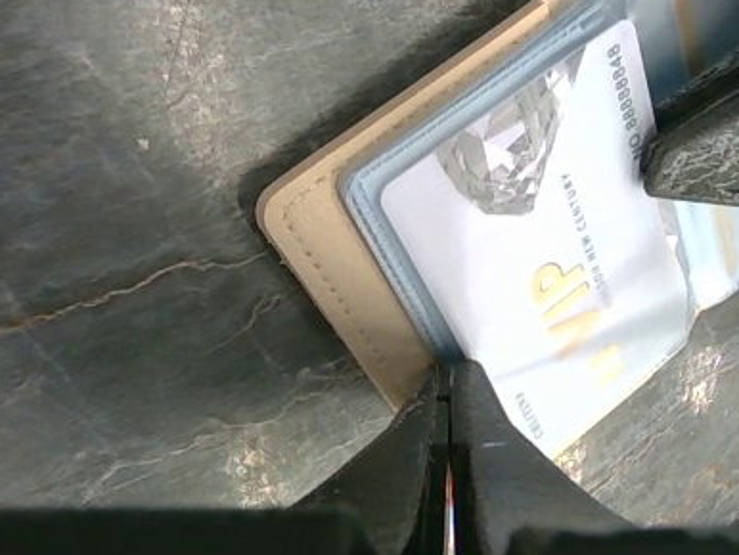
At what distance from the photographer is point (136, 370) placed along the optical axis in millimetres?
120

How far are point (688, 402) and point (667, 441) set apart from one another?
0.043ft

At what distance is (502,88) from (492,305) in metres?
0.04

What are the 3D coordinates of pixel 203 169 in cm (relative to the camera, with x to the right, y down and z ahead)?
(-2.4, -1.6, 11.2)

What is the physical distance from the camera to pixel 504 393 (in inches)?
6.02

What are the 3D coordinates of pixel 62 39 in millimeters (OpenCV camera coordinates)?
(-37, -29, 96)

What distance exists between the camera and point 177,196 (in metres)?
0.11

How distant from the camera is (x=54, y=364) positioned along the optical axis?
113mm

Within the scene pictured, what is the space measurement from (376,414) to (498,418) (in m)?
0.04

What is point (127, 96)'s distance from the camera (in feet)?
0.34

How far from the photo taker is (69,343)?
0.11m

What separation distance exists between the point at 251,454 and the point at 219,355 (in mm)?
23

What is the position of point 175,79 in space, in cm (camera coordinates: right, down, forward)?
(-2.6, -2.7, 10.5)

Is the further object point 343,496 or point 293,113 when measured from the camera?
point 293,113

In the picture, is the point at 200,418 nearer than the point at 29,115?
No

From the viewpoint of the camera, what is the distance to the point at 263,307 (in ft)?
0.41

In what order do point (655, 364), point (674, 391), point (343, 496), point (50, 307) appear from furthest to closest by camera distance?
point (674, 391) > point (655, 364) > point (50, 307) > point (343, 496)

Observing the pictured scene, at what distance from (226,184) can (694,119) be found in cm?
8.6

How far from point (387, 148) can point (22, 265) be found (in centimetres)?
5.4

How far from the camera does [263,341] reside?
0.13m

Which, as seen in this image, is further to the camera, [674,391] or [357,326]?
[674,391]

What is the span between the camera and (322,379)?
0.14 meters

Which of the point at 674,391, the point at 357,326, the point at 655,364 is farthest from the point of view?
the point at 674,391
